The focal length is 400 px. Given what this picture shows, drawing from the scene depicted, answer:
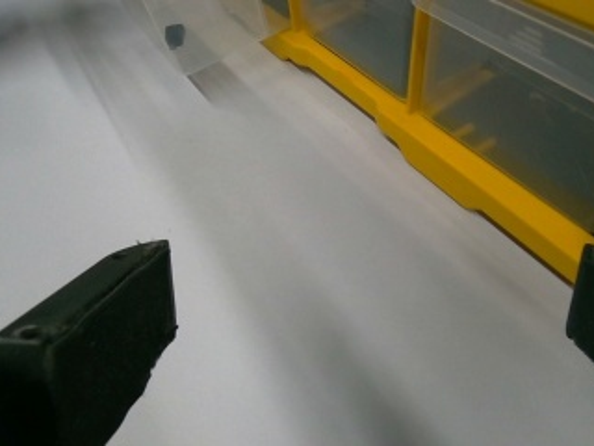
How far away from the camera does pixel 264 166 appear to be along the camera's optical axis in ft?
0.84

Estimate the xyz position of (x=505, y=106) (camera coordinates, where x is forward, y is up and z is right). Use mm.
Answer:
(174, 52, 94)

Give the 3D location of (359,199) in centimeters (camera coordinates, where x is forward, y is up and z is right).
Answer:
(23.0, 1.3, 3.6)

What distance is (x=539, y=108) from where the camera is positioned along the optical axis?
0.16 meters

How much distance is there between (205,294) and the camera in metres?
0.21

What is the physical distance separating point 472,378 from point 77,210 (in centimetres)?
23.9

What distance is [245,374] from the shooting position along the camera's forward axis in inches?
7.23

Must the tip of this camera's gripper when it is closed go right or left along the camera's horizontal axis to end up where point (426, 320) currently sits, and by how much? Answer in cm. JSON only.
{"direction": "right", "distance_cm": 4.2}

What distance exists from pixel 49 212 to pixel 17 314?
0.07 m

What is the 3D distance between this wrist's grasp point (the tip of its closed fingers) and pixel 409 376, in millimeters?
90

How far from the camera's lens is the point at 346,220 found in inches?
8.78

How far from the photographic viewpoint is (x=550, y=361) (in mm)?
164

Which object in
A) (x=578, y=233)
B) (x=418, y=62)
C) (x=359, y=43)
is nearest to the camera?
(x=578, y=233)

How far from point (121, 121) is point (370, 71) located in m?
0.18

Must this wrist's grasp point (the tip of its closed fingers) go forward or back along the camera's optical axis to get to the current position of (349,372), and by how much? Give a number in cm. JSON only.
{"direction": "forward", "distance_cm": 6.5}

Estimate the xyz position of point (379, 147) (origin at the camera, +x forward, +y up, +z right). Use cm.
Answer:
(25.0, 4.7, 5.2)

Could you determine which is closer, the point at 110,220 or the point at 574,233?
the point at 574,233

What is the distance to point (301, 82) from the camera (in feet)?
0.98

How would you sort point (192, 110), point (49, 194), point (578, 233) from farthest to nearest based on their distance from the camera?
point (192, 110) > point (49, 194) > point (578, 233)

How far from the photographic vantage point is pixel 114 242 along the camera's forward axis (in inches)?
9.39

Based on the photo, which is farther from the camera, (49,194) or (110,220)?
(49,194)

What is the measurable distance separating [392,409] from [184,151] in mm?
201

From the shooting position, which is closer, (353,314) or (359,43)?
(353,314)

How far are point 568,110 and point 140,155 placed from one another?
0.809 feet

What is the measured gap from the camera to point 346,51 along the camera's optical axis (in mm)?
261

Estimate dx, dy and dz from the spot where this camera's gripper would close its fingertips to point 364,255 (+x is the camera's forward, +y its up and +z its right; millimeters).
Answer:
(97, -10, 18)

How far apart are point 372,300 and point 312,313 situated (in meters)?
0.03
